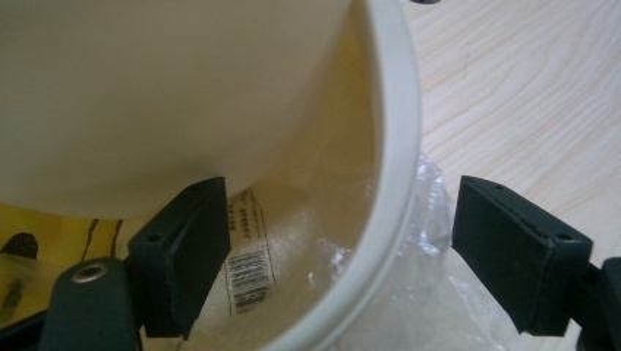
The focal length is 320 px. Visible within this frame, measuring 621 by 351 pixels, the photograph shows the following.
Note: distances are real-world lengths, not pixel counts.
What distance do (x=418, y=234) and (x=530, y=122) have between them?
15.2 centimetres

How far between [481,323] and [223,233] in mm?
172

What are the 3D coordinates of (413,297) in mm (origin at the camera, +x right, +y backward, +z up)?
(62, -192, -74)

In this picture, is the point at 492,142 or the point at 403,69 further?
the point at 492,142

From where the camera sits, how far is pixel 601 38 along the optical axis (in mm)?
321

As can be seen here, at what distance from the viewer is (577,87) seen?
0.29 m

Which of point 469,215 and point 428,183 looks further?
point 428,183

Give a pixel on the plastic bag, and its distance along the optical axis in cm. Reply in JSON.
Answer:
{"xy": [431, 220], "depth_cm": 21.7}

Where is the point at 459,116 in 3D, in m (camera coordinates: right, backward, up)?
(0.126, -0.268, 0.050)

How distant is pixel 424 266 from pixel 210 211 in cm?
15.8

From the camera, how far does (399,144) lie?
0.07 m

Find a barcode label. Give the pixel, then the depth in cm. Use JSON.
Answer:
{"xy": [249, 263], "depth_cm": 20.4}

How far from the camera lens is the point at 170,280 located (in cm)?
6.5

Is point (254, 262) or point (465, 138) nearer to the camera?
point (254, 262)

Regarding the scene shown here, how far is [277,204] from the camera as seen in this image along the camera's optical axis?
0.738 ft

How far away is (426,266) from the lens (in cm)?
20.0

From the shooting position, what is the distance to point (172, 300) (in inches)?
2.57

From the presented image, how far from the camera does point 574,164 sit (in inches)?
9.63
